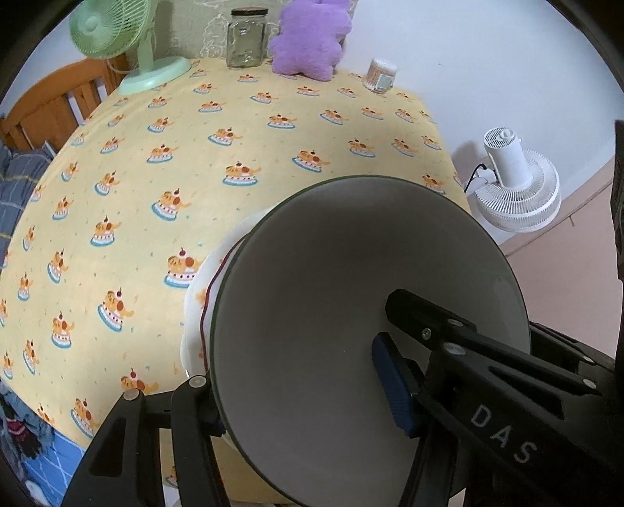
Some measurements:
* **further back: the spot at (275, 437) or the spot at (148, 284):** The spot at (148, 284).
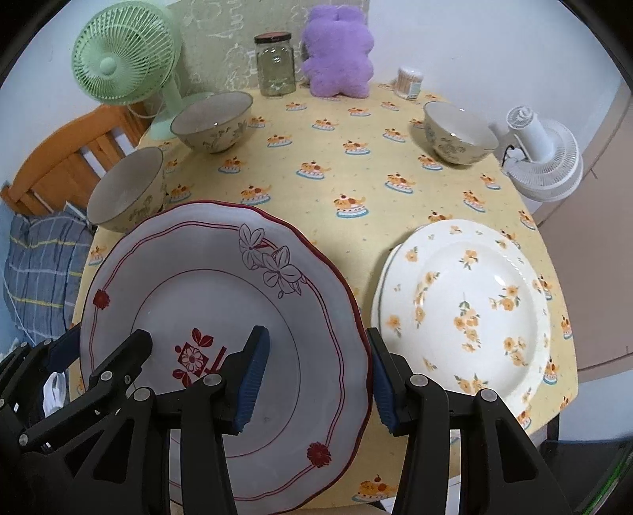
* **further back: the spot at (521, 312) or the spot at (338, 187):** The spot at (338, 187).
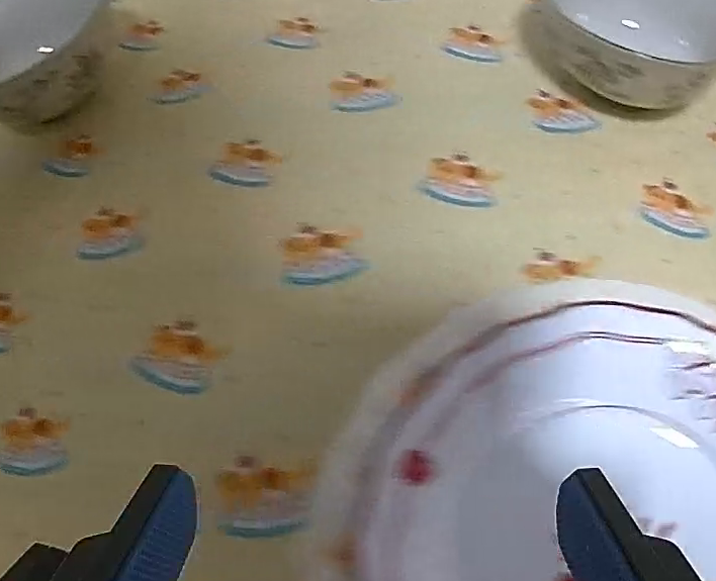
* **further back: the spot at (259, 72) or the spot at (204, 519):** The spot at (259, 72).
